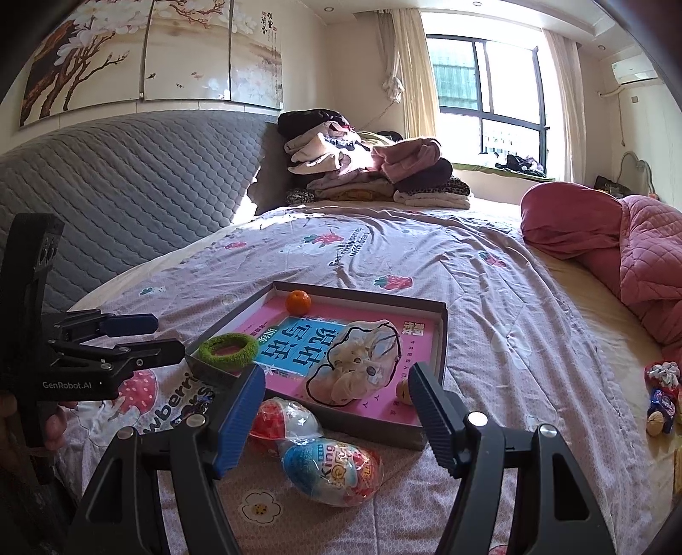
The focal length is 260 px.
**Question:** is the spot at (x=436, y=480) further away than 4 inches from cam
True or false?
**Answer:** true

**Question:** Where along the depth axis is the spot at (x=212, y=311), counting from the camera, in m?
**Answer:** 0.427 metres.

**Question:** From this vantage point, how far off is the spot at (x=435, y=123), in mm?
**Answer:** 2004 millimetres from the camera.

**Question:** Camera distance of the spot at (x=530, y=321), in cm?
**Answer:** It's about 34.5 centimetres away.

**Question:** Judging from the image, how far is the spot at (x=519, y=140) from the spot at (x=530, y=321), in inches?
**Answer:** Just about 137.0 inches.

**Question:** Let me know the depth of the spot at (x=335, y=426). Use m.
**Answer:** I'd say 0.224 metres.

